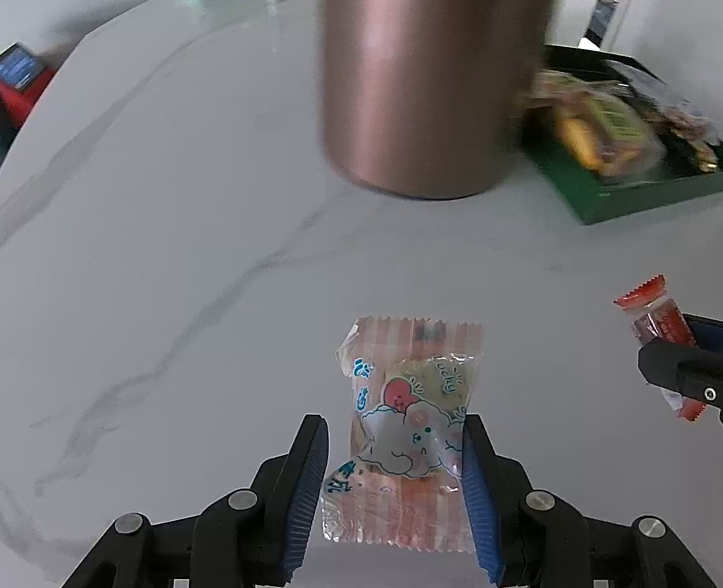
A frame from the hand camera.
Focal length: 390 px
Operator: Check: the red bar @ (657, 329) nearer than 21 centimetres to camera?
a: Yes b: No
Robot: a
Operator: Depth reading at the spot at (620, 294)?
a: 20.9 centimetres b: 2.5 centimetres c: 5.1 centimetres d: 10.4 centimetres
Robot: a
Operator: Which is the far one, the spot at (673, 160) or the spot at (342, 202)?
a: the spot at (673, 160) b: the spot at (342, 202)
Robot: a
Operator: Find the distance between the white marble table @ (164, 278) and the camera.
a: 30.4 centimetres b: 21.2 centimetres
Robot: b
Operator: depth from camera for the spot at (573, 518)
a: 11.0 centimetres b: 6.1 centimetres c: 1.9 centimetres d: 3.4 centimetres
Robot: b
